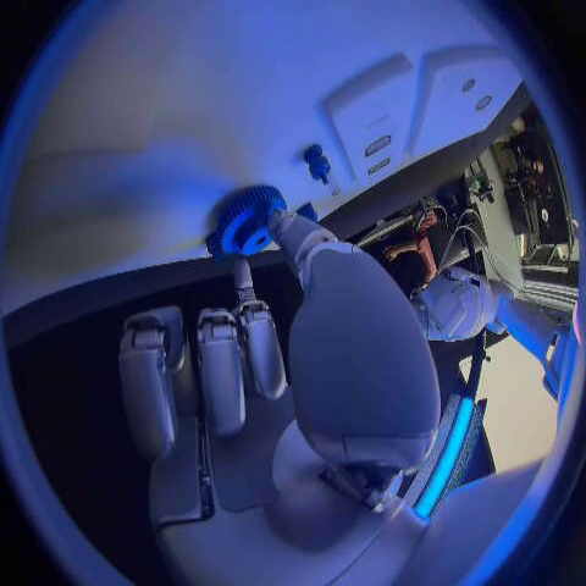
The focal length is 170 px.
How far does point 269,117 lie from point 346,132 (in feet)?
0.157

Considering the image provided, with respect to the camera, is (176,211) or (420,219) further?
(420,219)

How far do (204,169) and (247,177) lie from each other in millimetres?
31

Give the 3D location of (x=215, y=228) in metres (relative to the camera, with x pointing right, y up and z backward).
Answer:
(-0.064, 0.045, -0.134)

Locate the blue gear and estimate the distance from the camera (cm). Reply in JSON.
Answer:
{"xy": [249, 220], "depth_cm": 12.0}

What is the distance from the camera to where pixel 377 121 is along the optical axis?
0.238 ft

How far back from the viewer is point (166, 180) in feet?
0.205

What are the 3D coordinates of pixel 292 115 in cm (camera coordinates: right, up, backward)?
(0.2, 7.0, -6.4)

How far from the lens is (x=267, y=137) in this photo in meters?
0.072

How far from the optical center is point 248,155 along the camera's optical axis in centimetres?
7.8

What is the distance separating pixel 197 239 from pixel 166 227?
39 mm

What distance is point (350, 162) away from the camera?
4.50 inches

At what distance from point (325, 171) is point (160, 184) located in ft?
0.321

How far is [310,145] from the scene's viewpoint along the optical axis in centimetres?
9.0

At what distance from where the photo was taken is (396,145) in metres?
0.104

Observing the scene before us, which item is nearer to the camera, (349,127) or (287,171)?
(349,127)

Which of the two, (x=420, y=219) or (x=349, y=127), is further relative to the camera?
(x=420, y=219)

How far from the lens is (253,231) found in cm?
12.2
